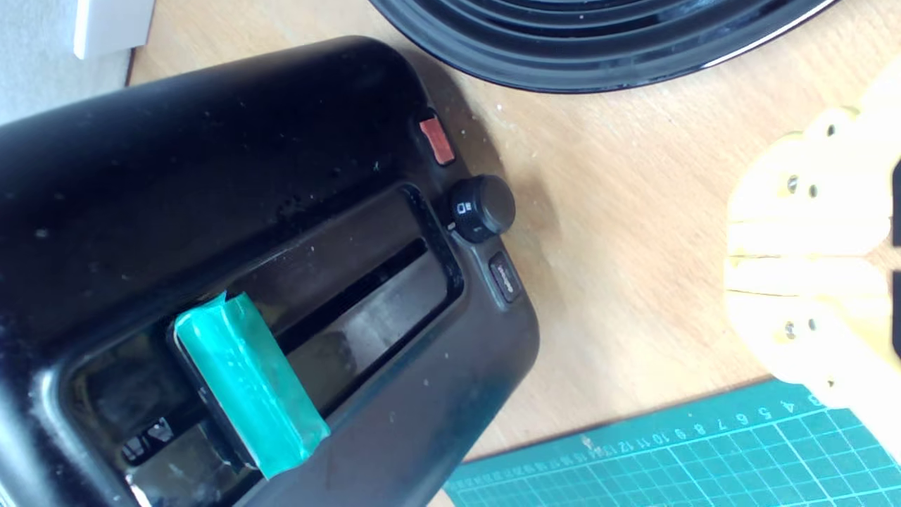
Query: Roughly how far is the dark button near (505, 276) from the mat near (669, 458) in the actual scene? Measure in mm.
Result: 190 mm
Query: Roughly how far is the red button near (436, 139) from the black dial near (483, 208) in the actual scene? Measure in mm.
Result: 51 mm
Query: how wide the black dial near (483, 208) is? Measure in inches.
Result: 1.5 in
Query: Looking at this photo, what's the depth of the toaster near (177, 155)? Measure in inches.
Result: 8.0 in
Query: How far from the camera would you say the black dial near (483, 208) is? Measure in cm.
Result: 29.1 cm
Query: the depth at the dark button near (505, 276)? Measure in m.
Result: 0.323 m
